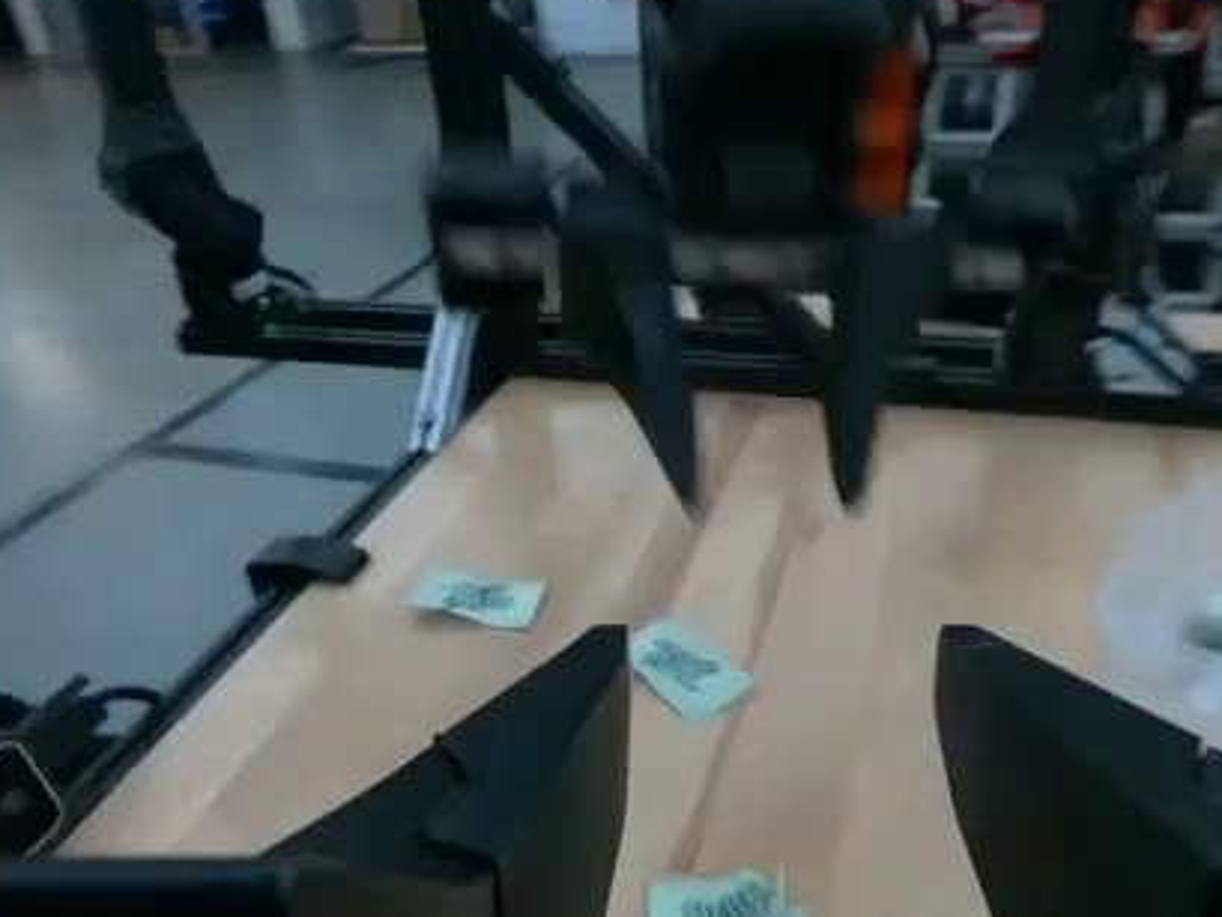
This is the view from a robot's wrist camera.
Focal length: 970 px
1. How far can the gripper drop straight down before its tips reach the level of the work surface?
To bring its tips level with the work surface, the hand must descend 0.212m.
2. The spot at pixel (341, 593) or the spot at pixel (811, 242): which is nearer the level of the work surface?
Of the spot at pixel (341, 593) and the spot at pixel (811, 242), the spot at pixel (341, 593) is lower.
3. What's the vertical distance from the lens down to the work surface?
The camera is 0.287m above the work surface.
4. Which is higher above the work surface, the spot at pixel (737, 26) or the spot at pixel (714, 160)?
The one that's higher is the spot at pixel (737, 26).
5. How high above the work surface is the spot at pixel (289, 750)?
Relative to the work surface, the height of the spot at pixel (289, 750) is 0.000m.
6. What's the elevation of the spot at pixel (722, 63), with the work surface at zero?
Relative to the work surface, the height of the spot at pixel (722, 63) is 0.247m.
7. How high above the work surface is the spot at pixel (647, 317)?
Measured up from the work surface, the spot at pixel (647, 317) is at 0.194m.
